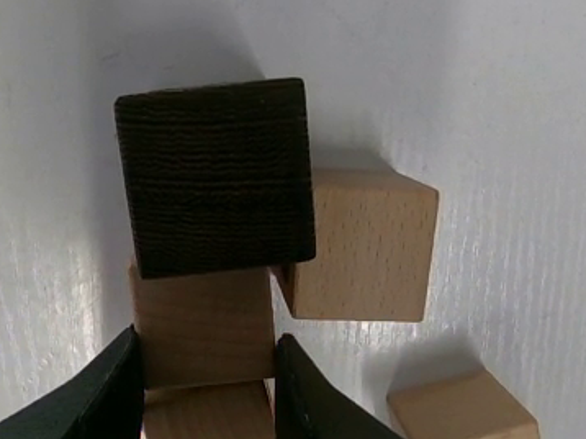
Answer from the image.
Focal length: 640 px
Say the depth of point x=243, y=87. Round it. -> around 10 centimeters
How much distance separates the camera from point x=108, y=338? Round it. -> around 16 centimeters
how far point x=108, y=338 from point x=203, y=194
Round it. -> around 8 centimeters
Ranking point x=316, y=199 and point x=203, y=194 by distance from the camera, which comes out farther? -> point x=316, y=199
